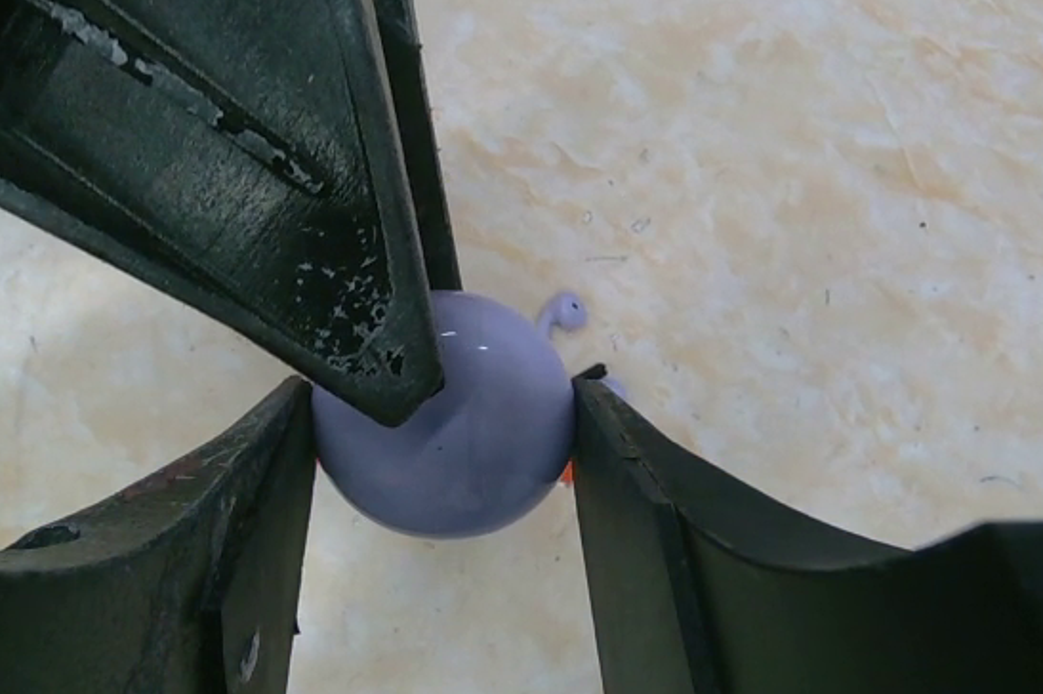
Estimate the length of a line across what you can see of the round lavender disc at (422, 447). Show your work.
Physical span ≈ 4.5 cm
Edges: (353, 504), (550, 345)
Span in pixels = √((550 − 353)² + (504 − 345)²) = 253 px
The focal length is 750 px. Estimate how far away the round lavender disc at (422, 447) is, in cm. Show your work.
Depth = focal length × physical span ÷ span in pixels = 750 × 4.5 ÷ 253 = 13.3 cm
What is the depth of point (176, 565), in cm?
7.1
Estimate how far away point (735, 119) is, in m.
0.373
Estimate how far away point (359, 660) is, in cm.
25.9
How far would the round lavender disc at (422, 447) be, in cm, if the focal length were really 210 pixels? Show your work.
Depth = focal length × physical span ÷ span in pixels = 210 × 4.5 ÷ 253 = 3.7 cm
